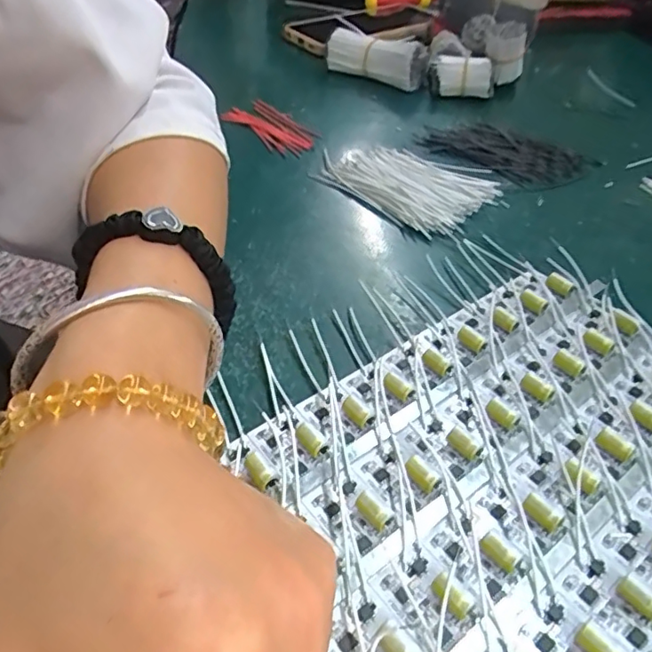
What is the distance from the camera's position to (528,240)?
0.32 meters

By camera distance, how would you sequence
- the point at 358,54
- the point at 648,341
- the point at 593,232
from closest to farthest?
1. the point at 648,341
2. the point at 593,232
3. the point at 358,54

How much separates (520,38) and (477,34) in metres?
0.04

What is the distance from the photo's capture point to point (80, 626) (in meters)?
0.10

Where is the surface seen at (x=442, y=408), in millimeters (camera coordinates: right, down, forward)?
(48, 34, 226)

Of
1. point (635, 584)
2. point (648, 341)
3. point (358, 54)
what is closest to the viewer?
point (635, 584)

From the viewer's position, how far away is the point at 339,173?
370mm

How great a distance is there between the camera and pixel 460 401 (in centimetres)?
22.8

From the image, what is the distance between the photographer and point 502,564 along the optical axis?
17.5 cm

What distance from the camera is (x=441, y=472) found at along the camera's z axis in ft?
0.65

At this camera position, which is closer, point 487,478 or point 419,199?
point 487,478

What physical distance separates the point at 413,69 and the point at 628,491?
0.43 m

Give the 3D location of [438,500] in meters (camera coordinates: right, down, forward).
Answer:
(0.039, 0.061, 0.193)

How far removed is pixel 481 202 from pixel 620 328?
13.0 centimetres

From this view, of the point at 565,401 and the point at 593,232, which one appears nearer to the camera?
the point at 565,401

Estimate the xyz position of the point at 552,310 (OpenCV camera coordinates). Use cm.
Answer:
(11.0, -0.8, 27.0)

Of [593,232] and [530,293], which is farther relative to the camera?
[593,232]

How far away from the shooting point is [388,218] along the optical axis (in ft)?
1.11

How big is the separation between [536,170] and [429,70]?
0.18m

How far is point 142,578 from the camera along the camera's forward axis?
100 mm

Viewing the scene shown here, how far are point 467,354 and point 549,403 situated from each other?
0.130 ft

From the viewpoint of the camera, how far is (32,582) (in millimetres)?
103

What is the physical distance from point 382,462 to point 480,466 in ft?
0.12
